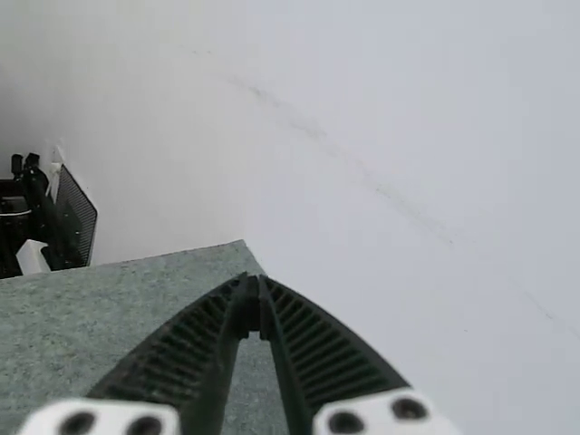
(1) Estimate the camera's range to the pale wall seen at x=408, y=136. Answer in a sentence.
Solution: In camera coordinates, the pale wall seen at x=408, y=136 has a depth of 34.9 centimetres.
(2) What is the Euclidean distance between the surface at x=85, y=129 and the pale wall seen at x=408, y=136? Answer in a sentence.
Solution: The pale wall seen at x=408, y=136 lies at a distance from the surface at x=85, y=129 of about 76.9 centimetres.
(3) Find the depth of the surface at x=357, y=323. Answer in a sentence.
Solution: From the lens, the surface at x=357, y=323 is about 41.4 centimetres away.
(4) How far is it from the surface at x=97, y=183 over to the surface at x=357, y=323? Answer in a sentence.
Solution: Taking depth into account, the surface at x=97, y=183 and the surface at x=357, y=323 are 69.6 centimetres apart.
(5) Is the surface at x=485, y=398 more remote from the camera than the surface at x=163, y=417? Write 1 for yes and 0 for no.
Solution: 1
(6) Now determine: the surface at x=51, y=202 or the surface at x=85, y=129, which is farther from the camera? Answer in a sentence.
Solution: Of the surface at x=51, y=202 and the surface at x=85, y=129, the one with the larger depth is the surface at x=51, y=202.
